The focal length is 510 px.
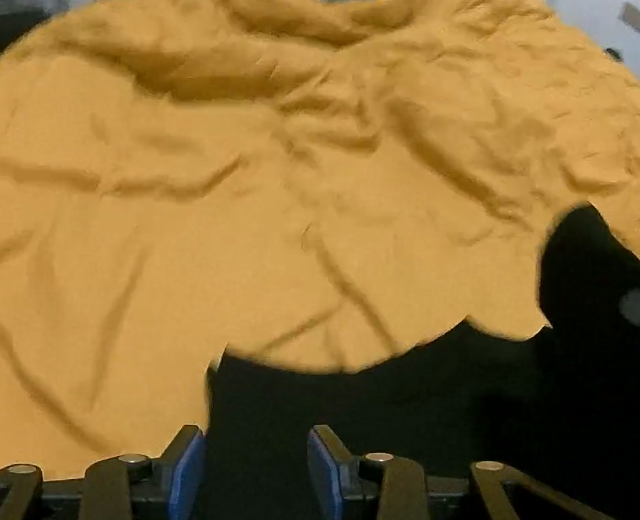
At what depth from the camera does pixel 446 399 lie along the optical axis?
1.144 feet

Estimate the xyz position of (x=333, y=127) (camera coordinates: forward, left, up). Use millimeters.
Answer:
(659, -21, 176)

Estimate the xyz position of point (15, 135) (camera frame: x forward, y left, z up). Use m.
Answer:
(0.472, 0.326, 0.146)

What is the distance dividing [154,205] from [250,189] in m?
0.106

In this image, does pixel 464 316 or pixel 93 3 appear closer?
pixel 464 316

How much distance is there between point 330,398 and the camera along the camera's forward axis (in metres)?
0.326

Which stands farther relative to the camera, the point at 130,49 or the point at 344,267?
the point at 130,49

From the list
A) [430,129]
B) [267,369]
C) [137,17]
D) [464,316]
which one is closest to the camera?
[267,369]

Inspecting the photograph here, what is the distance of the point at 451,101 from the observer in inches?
26.84

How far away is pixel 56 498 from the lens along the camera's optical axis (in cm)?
7.9

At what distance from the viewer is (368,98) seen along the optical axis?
692 millimetres

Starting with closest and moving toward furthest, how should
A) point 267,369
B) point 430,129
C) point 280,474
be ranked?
point 280,474 < point 267,369 < point 430,129

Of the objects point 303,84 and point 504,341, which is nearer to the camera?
point 504,341

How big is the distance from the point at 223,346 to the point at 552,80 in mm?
755

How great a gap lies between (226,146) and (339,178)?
13.4cm

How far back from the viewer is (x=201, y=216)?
0.452m

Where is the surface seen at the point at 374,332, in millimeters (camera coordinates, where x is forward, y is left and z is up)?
(403, -44, -57)

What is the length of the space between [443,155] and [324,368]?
1.267ft

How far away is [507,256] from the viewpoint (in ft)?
1.779

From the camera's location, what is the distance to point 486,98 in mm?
696

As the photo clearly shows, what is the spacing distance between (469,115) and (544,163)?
125 mm

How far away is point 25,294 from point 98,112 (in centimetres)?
32.6

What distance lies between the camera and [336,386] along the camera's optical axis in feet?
1.097
